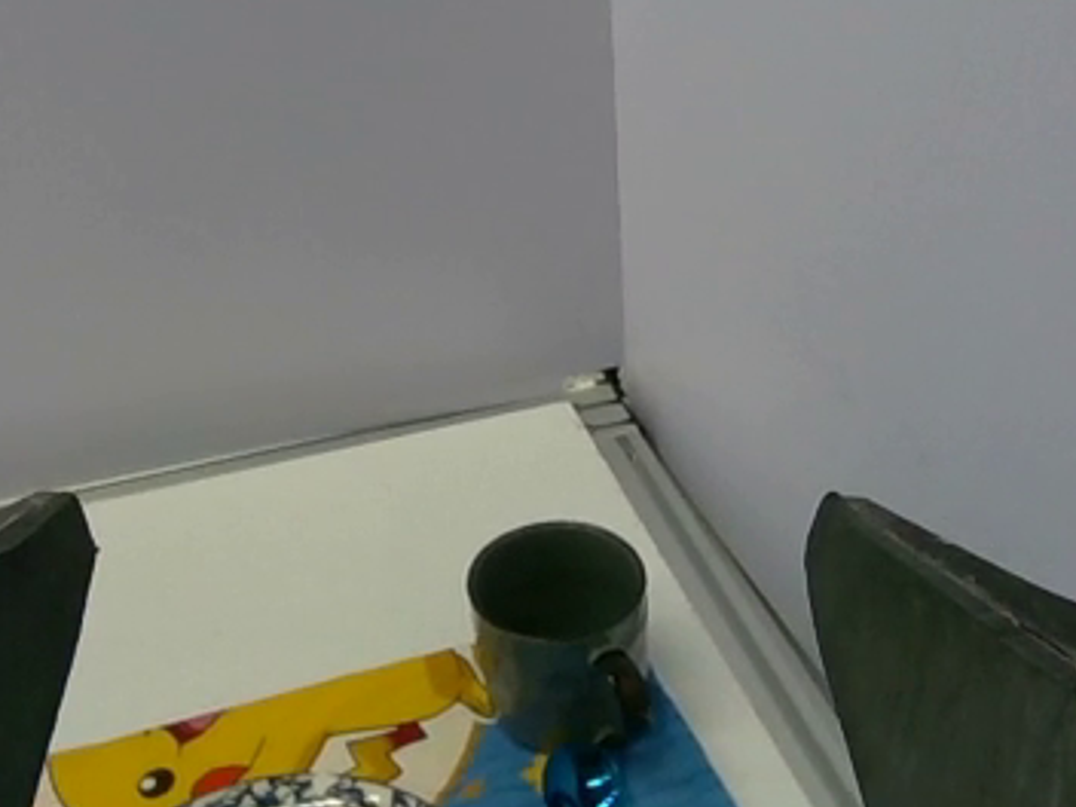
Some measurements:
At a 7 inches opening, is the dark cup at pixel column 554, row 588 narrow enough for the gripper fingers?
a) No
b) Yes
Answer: b
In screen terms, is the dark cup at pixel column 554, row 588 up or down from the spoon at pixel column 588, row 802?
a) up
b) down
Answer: a
